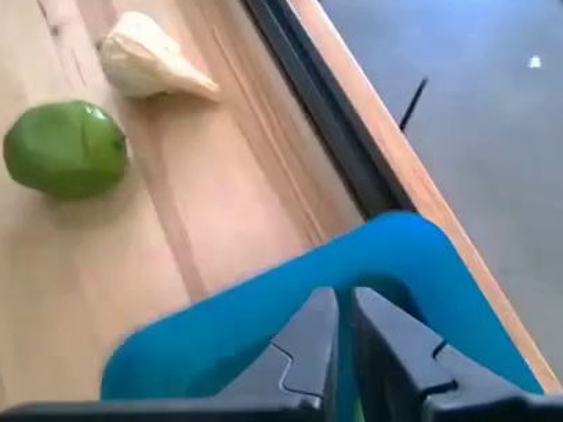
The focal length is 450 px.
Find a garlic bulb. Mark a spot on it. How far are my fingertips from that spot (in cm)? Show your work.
Where the fingertips would meet: at (352, 306), depth: about 10.9 cm
Garlic bulb: at (145, 65), depth: about 22.6 cm
Ahead = object depth - fingertip depth = 22.6 - 10.9 = 11.7 cm
Right of the fingertips: about -9.4 cm
Down from the fingertips: about -10.2 cm
Distance = sqrt(ahead^2 + right^2 + down^2) = sqrt(11.7^2 + (-9.4)^2 + (-10.2)^2) = 18.1 cm
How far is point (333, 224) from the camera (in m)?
0.227
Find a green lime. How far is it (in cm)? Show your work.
Pixel: (66, 139)
Edges: (64, 102), (64, 197)
Size in the image = 197 - 102 = 95 px
Real size: about 4.5 cm
Depth = focal length * real size / size in the image = 450 * 4.5 / 95 = 21.3 cm
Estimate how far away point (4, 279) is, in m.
0.209
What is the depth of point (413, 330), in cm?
8.0
